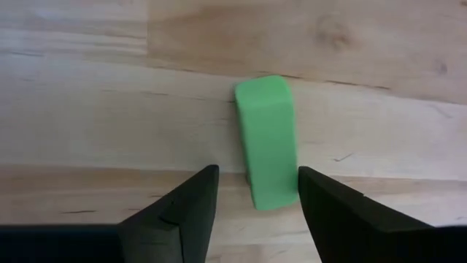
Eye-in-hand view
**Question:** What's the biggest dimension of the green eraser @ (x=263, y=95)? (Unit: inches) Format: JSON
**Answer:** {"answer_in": 2.3}

